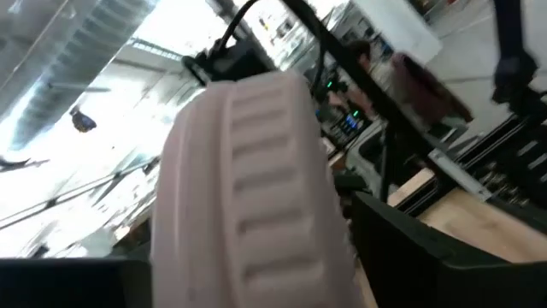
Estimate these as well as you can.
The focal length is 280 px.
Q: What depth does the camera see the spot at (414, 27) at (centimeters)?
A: Roughly 510.5cm.
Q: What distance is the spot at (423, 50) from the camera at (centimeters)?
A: Roughly 511.3cm.
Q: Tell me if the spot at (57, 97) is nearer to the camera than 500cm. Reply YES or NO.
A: YES.
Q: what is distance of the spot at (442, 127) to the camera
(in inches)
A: Roughly 72.9in.
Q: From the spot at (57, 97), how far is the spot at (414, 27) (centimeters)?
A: Roughly 560.2cm.
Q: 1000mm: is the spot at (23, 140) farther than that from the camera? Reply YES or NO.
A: YES.
